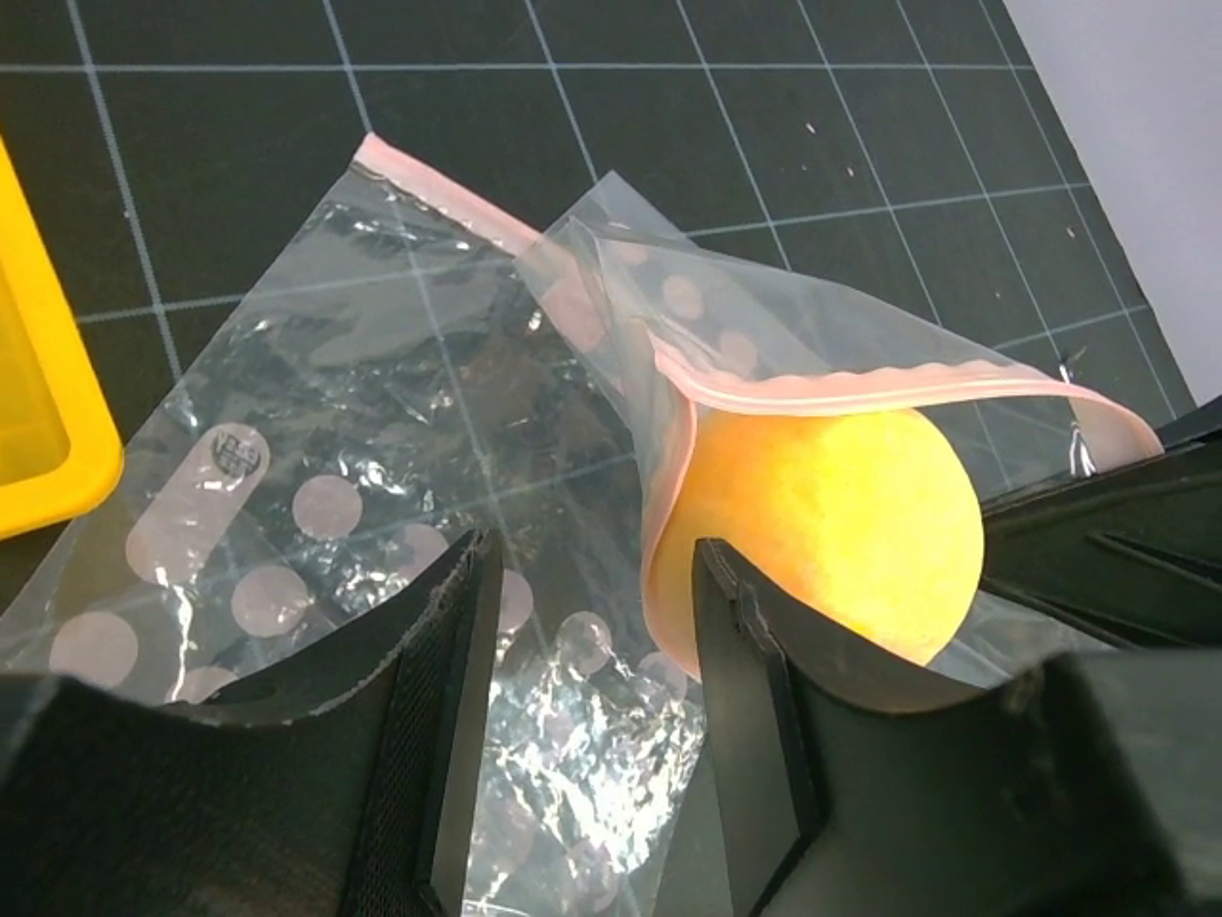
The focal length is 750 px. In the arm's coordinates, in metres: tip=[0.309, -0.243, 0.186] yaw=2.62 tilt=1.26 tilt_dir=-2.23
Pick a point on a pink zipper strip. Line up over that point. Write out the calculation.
Pink zipper strip: at (842, 392)
Where the gripper would land: (430, 644)
Error right in the image ≈ 0.045 m
Error up in the image ≈ 0.033 m
Image right, in the arm's axes = (cos(yaw), sin(yaw)) = (cos(2.62), sin(2.62)) = (-0.867, 0.498)
Image up, in the arm's axes = (-sin(yaw), cos(yaw)) = (-0.498, -0.867)
Move = error right × image right + error up × image up = 0.045 × (-0.867, 0.498) + 0.033 × (-0.498, -0.867) = (-0.055, -0.006) m
Target = tip + move = (0.309, -0.243) + (-0.055, -0.006) = (0.254, -0.249) m
Length of the move = √((-0.055)² + (-0.006)²) = 0.055 m
Already lined up (within 0.02 m)? 0.055 ≥ 0.02, so no
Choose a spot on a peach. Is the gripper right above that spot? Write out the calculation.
Peach: at (842, 514)
Where the gripper would land: (430, 644)
Error right in the image ≈ 0.046 m
Error up in the image ≈ 0.008 m
Image right, in the arm's axes = (cos(yaw), sin(yaw)) = (cos(2.62), sin(2.62)) = (-0.867, 0.498)
Image up, in the arm's axes = (-sin(yaw), cos(yaw)) = (-0.498, -0.867)
Move = error right × image right + error up × image up = 0.046 × (-0.867, 0.498) + 0.008 × (-0.498, -0.867) = (-0.044, 0.016) m
Target = tip + move = (0.309, -0.243) + (-0.044, 0.016) = (0.265, -0.227) m
Length of the move = √((-0.044)² + 0.016²) = 0.047 m
Lined up (within 0.02 m)? 0.047 ≥ 0.02, so no
